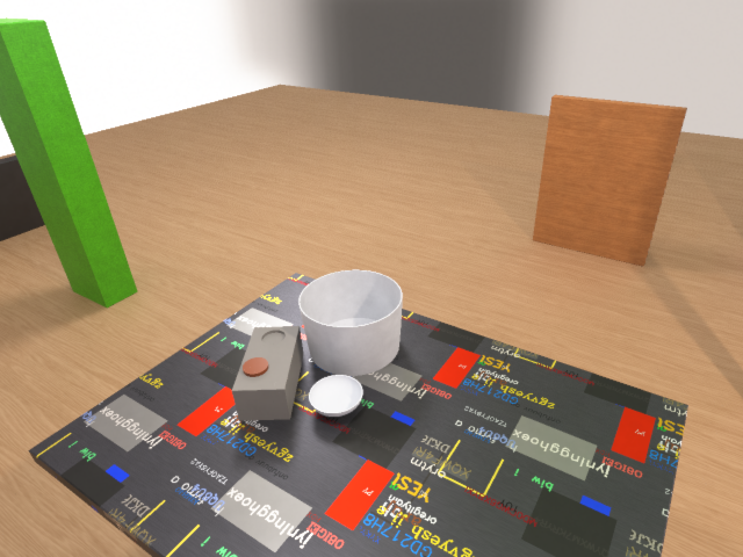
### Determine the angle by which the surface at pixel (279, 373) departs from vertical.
around 90°

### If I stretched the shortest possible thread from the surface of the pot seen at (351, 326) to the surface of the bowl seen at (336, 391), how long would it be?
around 3 cm

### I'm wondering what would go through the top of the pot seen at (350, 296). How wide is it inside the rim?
around 19 cm

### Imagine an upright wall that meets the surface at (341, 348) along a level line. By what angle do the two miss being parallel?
around 4°

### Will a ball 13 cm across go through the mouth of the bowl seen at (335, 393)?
nope

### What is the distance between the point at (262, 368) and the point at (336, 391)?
around 13 cm

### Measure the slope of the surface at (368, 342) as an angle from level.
around 86°

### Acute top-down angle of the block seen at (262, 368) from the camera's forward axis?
around 3°

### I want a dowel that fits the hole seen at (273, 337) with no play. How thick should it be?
around 4 cm

